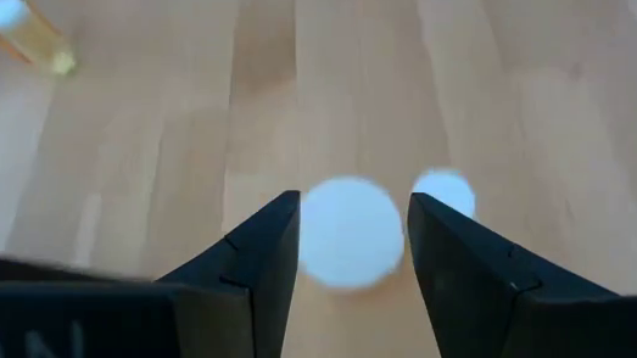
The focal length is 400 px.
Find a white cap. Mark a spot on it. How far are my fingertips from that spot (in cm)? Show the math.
Where the fingertips would meet: at (356, 211), depth ≈ 11.0 cm
White cap: at (351, 239), depth ≈ 15.5 cm
Ahead = object depth - fingertip depth = 15.5 - 11.0 = 4.5 cm
Right of the fingertips ≈ 0.2 cm
Down from the fingertips ≈ 1.9 cm
Distance = √(ahead² + right² + down²) = √(4.5² + 0.2² + 1.9²) = 4.9 cm
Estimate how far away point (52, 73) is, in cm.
30.8
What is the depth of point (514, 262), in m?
0.066
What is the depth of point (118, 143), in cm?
27.2
